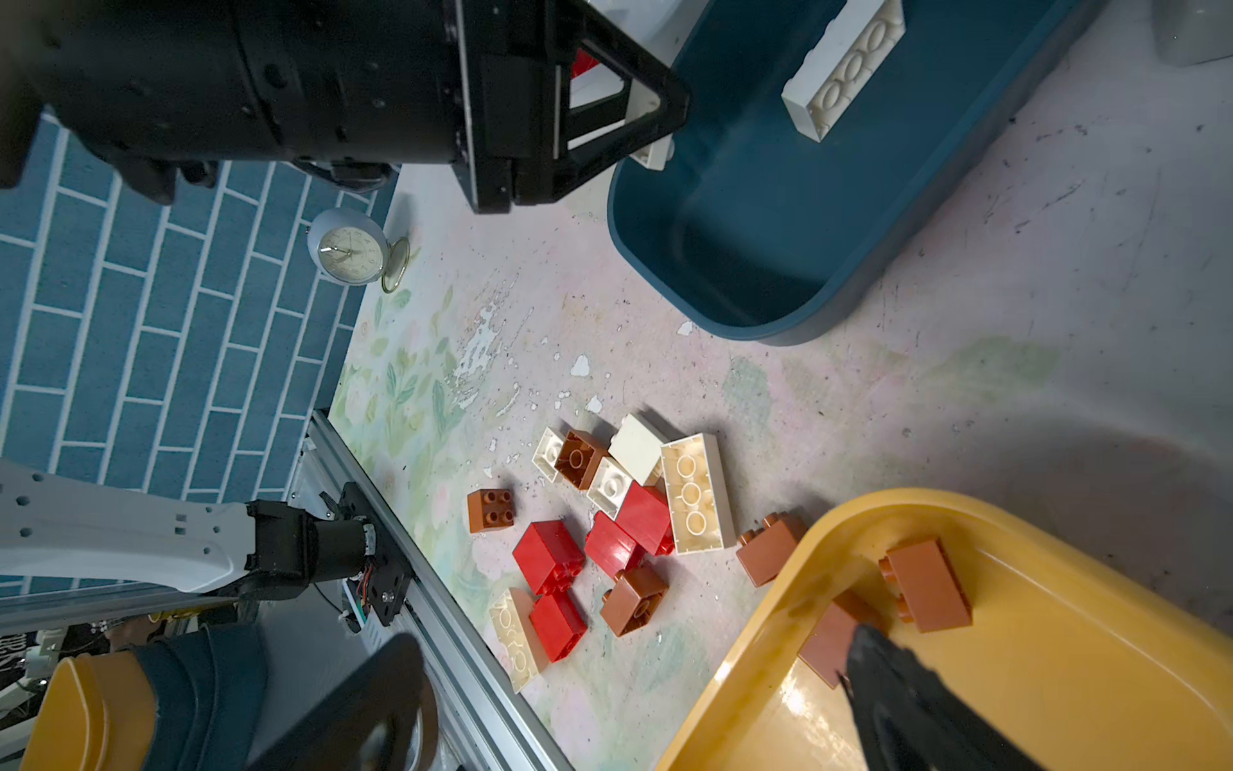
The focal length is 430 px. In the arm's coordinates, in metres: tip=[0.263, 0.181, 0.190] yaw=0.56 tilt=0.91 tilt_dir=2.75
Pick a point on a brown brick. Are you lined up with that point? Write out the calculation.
Brown brick: at (771, 547)
Spot straight below the gripper: (781, 583)
Error right in the image ≈ -0.015 m
Error up in the image ≈ 0.010 m
Image right, in the arm's axes = (cos(yaw), sin(yaw)) = (cos(0.56), sin(0.56)) = (0.847, 0.531)
Image up, in the arm's axes = (-sin(yaw), cos(yaw)) = (-0.531, 0.847)
Move = error right · image right + error up · image up = -0.015 · (0.847, 0.531) + 0.010 · (-0.531, 0.847) = (-0.018, 0.001) m
Goal = tip + move = (0.263, 0.181) + (-0.018, 0.001) = (0.245, 0.182) m
Length of the move = √((-0.018)² + 0.001²) = 0.018 m
Lined up (within 0.02 m)? 0.018 < 0.02, so yes
